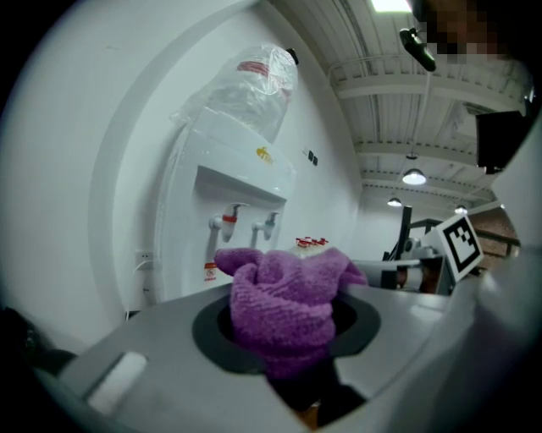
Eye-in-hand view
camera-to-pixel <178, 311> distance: 51 mm
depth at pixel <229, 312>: 65 mm
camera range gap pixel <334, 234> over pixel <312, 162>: 715 mm
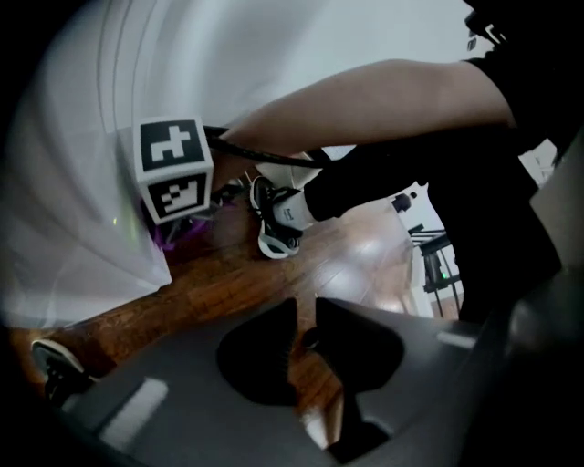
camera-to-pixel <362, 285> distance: 588 mm
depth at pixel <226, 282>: 274 mm
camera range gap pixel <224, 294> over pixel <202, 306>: 38 mm
